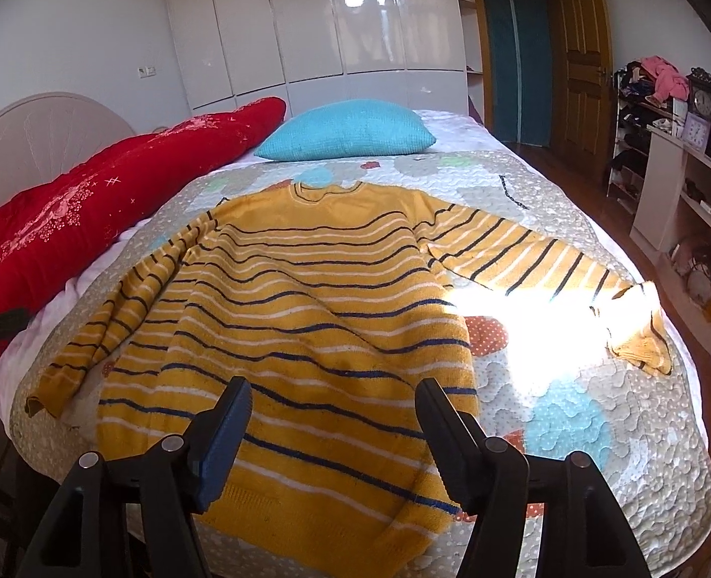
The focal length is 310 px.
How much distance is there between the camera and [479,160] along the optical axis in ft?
1.93

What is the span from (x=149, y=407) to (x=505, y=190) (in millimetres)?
577

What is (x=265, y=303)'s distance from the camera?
0.31 meters

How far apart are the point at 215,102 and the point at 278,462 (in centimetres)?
255.6

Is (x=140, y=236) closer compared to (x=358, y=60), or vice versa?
(x=140, y=236)

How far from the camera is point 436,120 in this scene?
105.1cm

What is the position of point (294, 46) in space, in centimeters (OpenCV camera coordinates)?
(-38.3, -168.4, 162.6)

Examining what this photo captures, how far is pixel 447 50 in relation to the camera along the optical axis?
5.149ft

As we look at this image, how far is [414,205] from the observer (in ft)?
1.46

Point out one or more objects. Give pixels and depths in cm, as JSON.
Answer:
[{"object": "sweater", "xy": [298, 315], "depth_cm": 27.9}]

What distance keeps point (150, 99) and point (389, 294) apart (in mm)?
2262

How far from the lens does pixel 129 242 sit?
1.679ft

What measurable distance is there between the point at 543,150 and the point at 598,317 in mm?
3060

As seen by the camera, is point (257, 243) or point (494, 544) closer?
point (494, 544)

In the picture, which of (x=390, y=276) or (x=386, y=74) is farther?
(x=386, y=74)

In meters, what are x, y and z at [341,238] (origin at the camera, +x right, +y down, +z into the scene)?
(-0.018, -0.066, 0.399)

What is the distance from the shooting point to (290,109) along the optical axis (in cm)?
196.2

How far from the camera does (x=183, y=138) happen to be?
72.1cm
